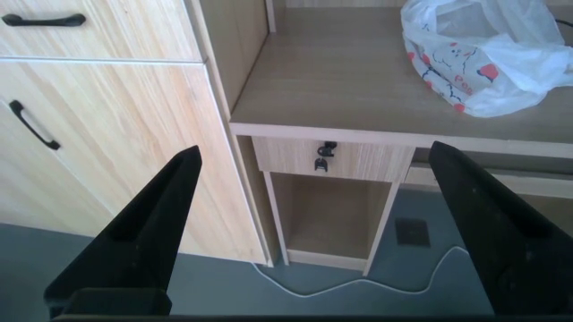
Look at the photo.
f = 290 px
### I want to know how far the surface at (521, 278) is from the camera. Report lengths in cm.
7.9 cm

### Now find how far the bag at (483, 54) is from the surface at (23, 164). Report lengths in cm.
101.0 cm

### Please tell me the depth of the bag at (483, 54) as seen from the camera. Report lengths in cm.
44.0 cm

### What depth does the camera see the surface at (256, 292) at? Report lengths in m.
1.004 m

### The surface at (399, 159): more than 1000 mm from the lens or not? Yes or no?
No

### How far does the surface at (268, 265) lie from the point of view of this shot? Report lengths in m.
1.027 m

